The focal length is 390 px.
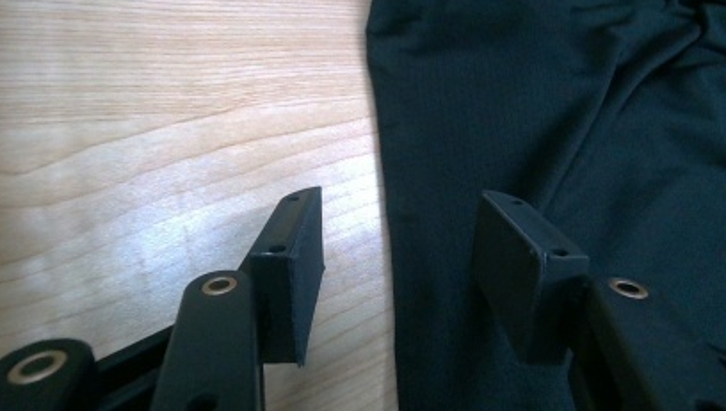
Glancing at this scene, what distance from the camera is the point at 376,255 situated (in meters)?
0.119

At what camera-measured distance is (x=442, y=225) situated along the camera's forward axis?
0.116m

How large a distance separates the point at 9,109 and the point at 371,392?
125 mm

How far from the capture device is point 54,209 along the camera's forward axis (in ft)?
0.320

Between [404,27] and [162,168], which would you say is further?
[404,27]

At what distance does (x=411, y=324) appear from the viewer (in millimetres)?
110

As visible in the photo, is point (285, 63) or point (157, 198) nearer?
point (157, 198)

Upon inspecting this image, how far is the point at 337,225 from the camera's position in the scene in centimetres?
12.0

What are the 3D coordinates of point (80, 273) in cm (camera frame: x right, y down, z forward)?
(-6.8, 1.6, 9.2)

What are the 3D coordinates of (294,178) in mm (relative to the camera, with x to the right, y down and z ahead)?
(-22, -8, 123)

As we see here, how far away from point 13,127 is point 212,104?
52 mm

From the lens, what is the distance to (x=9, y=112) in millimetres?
106

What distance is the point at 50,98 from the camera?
11.2 cm

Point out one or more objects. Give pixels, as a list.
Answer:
- shirt (566, 109)

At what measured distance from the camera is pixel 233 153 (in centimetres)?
12.1

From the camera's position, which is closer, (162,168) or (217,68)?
(162,168)

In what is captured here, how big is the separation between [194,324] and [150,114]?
0.086 metres

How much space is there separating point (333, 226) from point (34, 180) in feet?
0.260
